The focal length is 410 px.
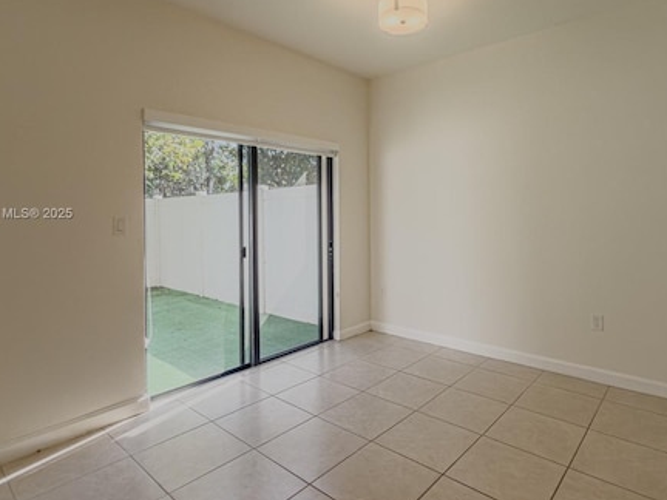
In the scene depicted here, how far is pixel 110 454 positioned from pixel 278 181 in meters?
2.23

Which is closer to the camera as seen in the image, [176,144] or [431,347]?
[176,144]

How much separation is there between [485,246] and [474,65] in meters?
1.60

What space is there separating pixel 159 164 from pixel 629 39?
3401 millimetres

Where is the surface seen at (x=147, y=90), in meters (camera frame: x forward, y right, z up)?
(2.70, -1.20, 1.06)

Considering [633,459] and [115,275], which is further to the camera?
[115,275]

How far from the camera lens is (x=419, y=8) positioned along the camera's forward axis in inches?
83.5

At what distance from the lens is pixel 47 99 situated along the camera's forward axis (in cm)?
235

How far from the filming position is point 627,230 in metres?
2.70

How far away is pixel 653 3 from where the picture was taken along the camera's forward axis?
243 cm

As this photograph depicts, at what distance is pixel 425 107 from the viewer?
3.79 meters

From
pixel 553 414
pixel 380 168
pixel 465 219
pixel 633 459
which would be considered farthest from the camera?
pixel 380 168

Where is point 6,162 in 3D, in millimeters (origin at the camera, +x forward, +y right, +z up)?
(2262, -1692, 473)

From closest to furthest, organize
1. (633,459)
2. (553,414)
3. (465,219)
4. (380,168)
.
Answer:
(633,459) < (553,414) < (465,219) < (380,168)

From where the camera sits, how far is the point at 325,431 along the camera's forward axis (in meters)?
2.51

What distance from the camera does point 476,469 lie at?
6.82ft

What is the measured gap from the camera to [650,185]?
2565 millimetres

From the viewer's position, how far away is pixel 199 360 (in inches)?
132

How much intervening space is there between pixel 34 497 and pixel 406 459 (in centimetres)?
175

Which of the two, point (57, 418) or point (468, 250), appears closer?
point (57, 418)

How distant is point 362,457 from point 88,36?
2866mm

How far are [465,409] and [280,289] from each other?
1876mm

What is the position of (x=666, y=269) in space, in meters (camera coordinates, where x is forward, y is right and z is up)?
(2.57, 2.25, -0.12)
